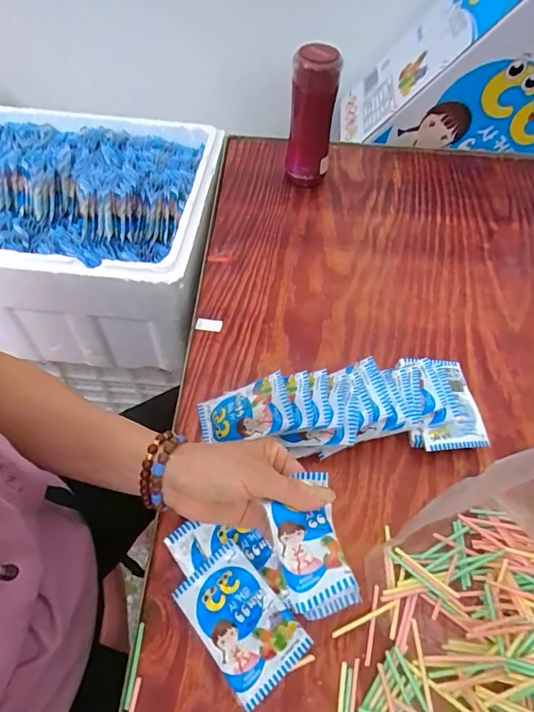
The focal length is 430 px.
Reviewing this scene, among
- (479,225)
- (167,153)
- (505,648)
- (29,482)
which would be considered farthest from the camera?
(167,153)

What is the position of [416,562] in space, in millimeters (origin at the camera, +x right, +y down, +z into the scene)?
(137, 190, 396)

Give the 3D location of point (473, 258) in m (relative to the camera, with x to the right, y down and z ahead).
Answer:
(0.319, -0.150, 0.666)

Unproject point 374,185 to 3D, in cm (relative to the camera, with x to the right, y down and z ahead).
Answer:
(17.5, -27.8, 70.5)

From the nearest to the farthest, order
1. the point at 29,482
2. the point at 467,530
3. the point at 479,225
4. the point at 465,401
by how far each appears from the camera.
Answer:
the point at 29,482
the point at 467,530
the point at 465,401
the point at 479,225

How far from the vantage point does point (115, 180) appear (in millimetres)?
703

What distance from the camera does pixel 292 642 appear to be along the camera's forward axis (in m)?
0.338

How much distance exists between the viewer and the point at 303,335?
539 millimetres

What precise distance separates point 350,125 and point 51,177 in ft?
1.891

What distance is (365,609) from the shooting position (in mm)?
375

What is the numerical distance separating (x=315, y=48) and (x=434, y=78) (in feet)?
0.799

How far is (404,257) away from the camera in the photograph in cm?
63.3

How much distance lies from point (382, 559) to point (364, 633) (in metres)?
0.061

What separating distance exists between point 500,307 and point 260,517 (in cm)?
43.1

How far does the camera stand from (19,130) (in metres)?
0.789

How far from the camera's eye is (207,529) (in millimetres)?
392

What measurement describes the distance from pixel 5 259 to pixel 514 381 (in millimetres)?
660

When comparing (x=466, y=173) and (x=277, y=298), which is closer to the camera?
(x=277, y=298)

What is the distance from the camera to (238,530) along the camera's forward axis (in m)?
0.395

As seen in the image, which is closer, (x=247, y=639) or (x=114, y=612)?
(x=247, y=639)

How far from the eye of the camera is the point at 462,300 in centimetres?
58.1

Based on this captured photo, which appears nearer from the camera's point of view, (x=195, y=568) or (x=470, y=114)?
(x=195, y=568)

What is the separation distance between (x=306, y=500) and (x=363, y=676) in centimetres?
16.5
